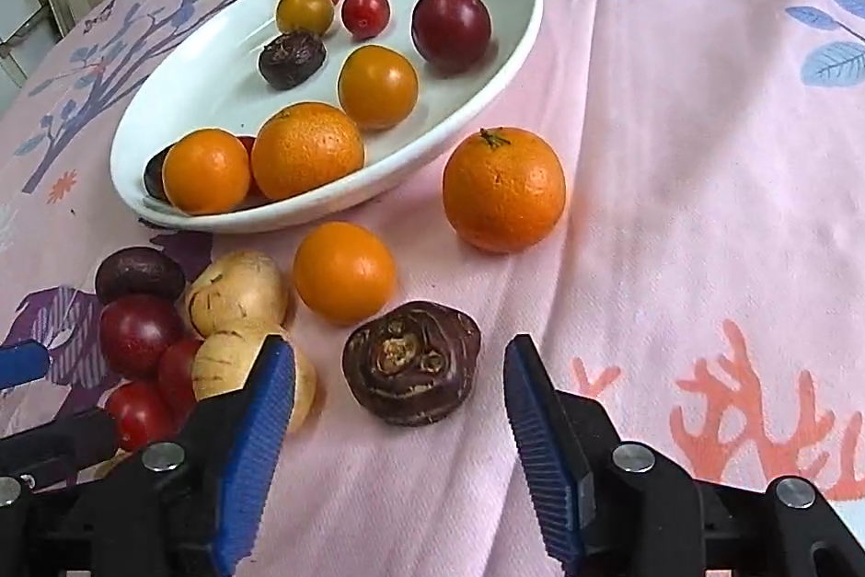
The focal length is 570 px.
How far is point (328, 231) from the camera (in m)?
0.205
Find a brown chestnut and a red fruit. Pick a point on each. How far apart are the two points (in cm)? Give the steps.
Brown chestnut: at (409, 362), depth ~ 16.9 cm
Red fruit: at (139, 328), depth ~ 20.6 cm
Gap across the image ~ 10.8 cm
Depth gap = 20.6 - 16.9 = 3.7 cm
Total distance = sqrt(gap across the image**2 + depth gap**2) = sqrt(10.8**2 + 3.7**2) = 11.4 cm
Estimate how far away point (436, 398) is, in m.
0.162
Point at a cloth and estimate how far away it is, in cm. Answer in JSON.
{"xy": [824, 254], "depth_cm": 15.4}
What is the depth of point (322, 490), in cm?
16.8
